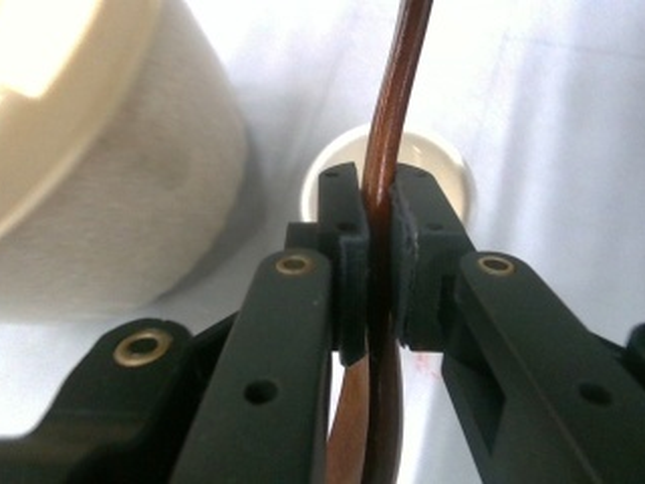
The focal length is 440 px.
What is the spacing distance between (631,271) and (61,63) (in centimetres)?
23.1

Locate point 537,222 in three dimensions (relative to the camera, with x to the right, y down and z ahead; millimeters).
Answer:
(106, -9, 211)

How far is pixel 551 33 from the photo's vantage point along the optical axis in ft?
0.79

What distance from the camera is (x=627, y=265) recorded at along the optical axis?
0.646 ft

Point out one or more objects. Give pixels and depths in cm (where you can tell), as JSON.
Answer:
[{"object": "thin brown handle", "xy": [388, 152], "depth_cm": 10.2}, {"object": "small white cup", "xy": [436, 168]}]

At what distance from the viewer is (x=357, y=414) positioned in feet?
0.31

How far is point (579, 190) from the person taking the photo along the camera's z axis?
8.30 inches

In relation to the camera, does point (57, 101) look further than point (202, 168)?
No

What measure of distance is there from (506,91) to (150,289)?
21.1cm

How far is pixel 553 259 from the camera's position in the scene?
0.671ft

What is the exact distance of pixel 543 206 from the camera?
0.21 meters

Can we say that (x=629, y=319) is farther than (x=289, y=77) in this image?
No

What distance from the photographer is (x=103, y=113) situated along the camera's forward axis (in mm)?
115

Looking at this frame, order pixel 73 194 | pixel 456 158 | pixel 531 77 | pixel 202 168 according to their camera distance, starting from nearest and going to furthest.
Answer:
1. pixel 73 194
2. pixel 456 158
3. pixel 202 168
4. pixel 531 77

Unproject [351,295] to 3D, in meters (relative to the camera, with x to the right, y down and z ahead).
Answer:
(0.006, 0.011, 0.086)

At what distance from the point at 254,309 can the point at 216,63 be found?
0.567 feet

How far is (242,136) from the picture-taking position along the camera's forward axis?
23.6 cm

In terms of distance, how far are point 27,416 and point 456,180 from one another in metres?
0.25
